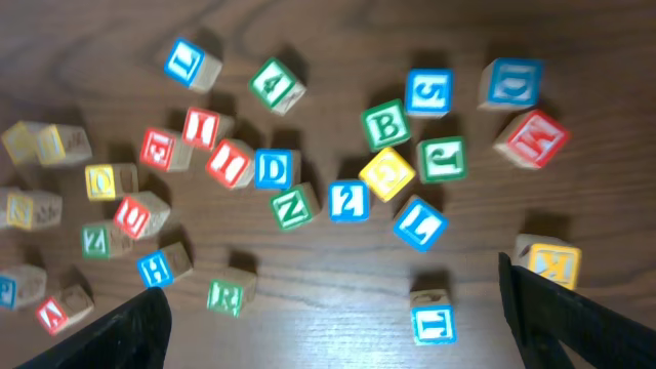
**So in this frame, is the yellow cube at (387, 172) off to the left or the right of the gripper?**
right

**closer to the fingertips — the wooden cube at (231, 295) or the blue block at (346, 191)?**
blue block

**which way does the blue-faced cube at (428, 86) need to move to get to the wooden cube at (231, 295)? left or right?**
left

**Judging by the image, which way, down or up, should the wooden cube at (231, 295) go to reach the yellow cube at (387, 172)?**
up

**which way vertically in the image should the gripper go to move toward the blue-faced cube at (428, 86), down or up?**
up

